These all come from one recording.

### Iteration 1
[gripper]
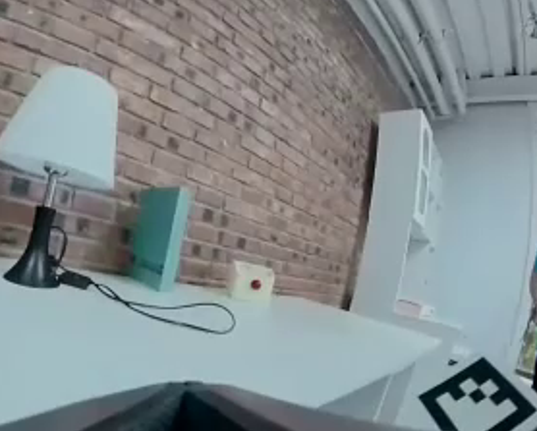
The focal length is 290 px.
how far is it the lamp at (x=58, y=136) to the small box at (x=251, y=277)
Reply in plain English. Measured point to point, the lamp at (x=58, y=136) and the small box at (x=251, y=277) are 23.4in apart.

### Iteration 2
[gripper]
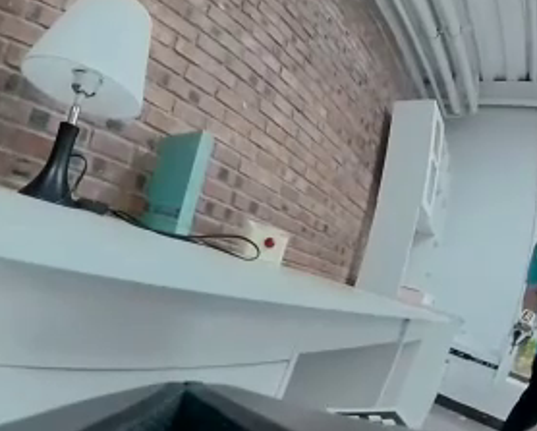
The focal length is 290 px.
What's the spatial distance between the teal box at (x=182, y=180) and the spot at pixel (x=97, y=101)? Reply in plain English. Between the teal box at (x=182, y=180) and the spot at pixel (x=97, y=101), the distance is 9.7in.

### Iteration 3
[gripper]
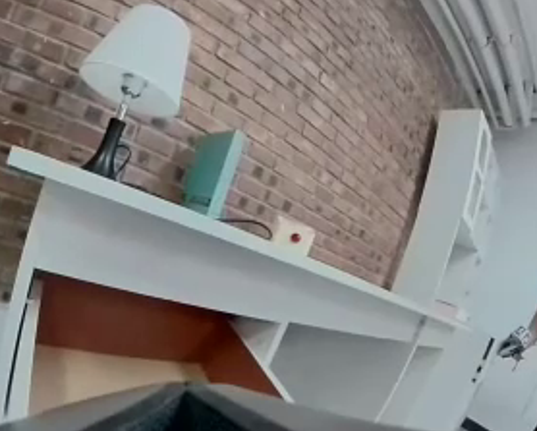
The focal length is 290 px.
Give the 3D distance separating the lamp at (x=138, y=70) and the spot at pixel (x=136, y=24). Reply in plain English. The actual distance between the lamp at (x=138, y=70) and the spot at pixel (x=136, y=24) is close to 4.3in.
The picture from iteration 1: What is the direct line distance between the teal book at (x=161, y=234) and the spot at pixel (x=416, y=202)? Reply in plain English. Measured in 3D, the distance from the teal book at (x=161, y=234) to the spot at pixel (x=416, y=202) is 55.0in.
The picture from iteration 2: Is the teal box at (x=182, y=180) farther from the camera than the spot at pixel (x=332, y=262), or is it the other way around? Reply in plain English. Of the teal box at (x=182, y=180) and the spot at pixel (x=332, y=262), the one sitting further away is the spot at pixel (x=332, y=262).
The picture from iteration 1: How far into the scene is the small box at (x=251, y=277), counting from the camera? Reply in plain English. In camera coordinates, the small box at (x=251, y=277) has a depth of 31.2in.
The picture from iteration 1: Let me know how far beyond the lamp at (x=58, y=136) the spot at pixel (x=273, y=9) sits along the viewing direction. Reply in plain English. Taking the lamp at (x=58, y=136) as the reference, the spot at pixel (x=273, y=9) is farther away by 30.4in.
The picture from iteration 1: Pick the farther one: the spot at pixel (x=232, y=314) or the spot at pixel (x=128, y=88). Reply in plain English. When the spot at pixel (x=232, y=314) and the spot at pixel (x=128, y=88) are compared by camera distance, the farther is the spot at pixel (x=128, y=88).
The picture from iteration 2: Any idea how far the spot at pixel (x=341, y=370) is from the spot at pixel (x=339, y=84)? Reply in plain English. The 3D distance between the spot at pixel (x=341, y=370) and the spot at pixel (x=339, y=84) comes to 47.1in.
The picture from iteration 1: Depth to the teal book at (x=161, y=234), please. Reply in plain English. Along the camera's viewing axis, the teal book at (x=161, y=234) is 24.5in out.
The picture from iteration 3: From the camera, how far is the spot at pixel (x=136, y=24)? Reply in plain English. By my estimate, the spot at pixel (x=136, y=24) is 17.4in from the camera.
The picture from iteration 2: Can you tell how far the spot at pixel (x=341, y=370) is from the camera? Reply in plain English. The spot at pixel (x=341, y=370) is at a depth of 29.3in.
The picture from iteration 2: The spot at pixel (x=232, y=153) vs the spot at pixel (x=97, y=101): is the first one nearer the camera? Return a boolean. False
